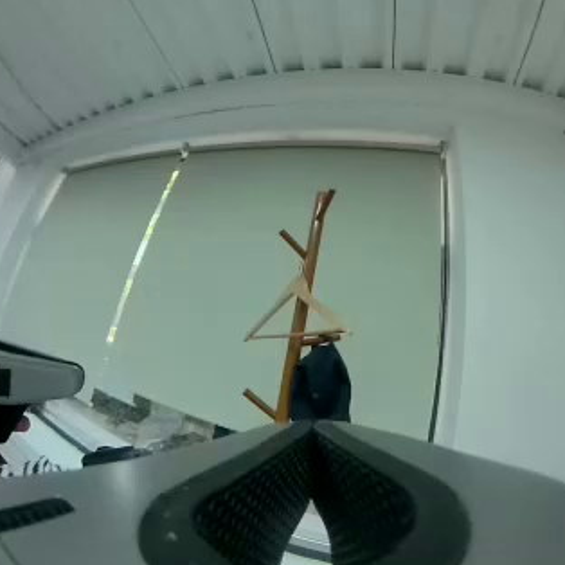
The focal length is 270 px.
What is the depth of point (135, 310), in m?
1.482
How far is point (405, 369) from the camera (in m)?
1.122
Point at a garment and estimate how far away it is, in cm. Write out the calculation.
Position in the image: (322, 384)
Edge pixels: (292, 382), (349, 382)
Size in the image = 349 - 292 = 57 px
Physical size ≈ 12.6 cm
Depth = focal length × physical size / size in the image = 270 × 12.6 / 57 = 59.7 cm
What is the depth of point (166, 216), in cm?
166.9
